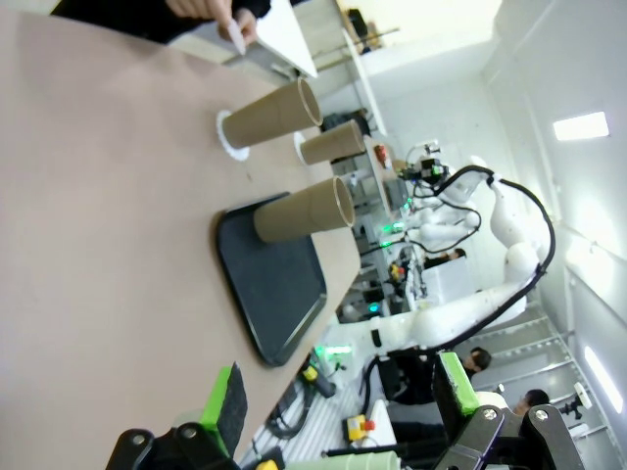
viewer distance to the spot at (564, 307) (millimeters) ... 3736
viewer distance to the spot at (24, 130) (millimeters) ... 244
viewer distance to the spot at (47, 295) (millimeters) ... 247
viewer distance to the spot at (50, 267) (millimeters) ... 256
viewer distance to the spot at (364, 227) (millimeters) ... 2492
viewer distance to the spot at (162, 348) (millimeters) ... 359
